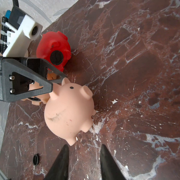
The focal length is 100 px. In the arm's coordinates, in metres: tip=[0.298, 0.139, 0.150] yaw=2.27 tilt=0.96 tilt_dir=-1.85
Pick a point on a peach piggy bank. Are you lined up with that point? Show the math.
Peach piggy bank: pixel (69, 112)
Spot straight below the gripper: (129, 135)
Gap right in the image ≈ -0.071 m
Gap up in the image ≈ 0.039 m
Image right, in the arm's axes = (cos(yaw), sin(yaw)) = (cos(2.27), sin(2.27)) = (-0.644, 0.765)
Image up, in the arm's axes = (-sin(yaw), cos(yaw)) = (-0.765, -0.644)
Move = gap right × image right + gap up × image up = -0.071 × (-0.644, 0.765) + 0.039 × (-0.765, -0.644) = (0.016, -0.079) m
Target = tip + move = (0.298, 0.139) + (0.016, -0.079) = (0.314, 0.060) m
Length of the move = √(0.016² + (-0.079)²) = 0.081 m
Lined up (within 0.02 m)? 0.081 ≥ 0.02, so no
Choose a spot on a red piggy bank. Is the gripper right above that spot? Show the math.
Red piggy bank: pixel (51, 45)
Spot straight below the gripper: (129, 135)
Gap right in the image ≈ -0.158 m
Gap up in the image ≈ 0.218 m
Image right, in the arm's axes = (cos(yaw), sin(yaw)) = (cos(2.27), sin(2.27)) = (-0.644, 0.765)
Image up, in the arm's axes = (-sin(yaw), cos(yaw)) = (-0.765, -0.644)
Move = gap right × image right + gap up × image up = -0.158 × (-0.644, 0.765) + 0.218 × (-0.765, -0.644) = (-0.065, -0.261) m
Target = tip + move = (0.298, 0.139) + (-0.065, -0.261) = (0.233, -0.122) m
Length of the move = √((-0.065)² + (-0.261)²) = 0.269 m
Lined up (within 0.02 m)? 0.269 ≥ 0.02, so no
